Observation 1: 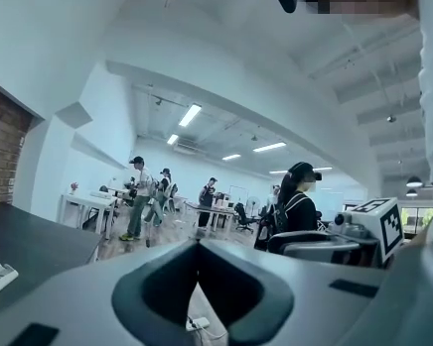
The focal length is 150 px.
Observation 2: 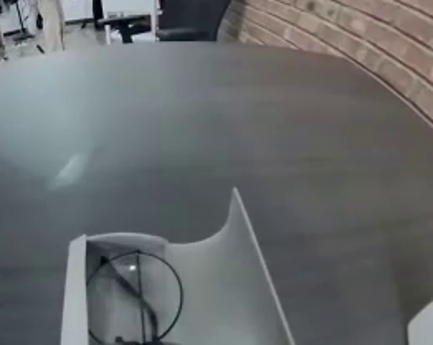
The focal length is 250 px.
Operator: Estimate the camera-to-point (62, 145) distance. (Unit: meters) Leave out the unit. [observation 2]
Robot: 0.21
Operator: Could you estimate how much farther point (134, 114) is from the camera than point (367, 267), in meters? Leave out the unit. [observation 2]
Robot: 0.09
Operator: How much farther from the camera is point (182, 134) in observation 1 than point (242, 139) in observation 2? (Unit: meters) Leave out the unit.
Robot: 4.39
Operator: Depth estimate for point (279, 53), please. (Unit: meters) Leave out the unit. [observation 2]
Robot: 0.53
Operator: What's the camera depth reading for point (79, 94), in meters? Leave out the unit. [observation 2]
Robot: 0.29
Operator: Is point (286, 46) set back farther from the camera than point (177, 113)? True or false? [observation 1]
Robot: false
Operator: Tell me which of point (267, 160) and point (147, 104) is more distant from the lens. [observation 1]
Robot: point (267, 160)
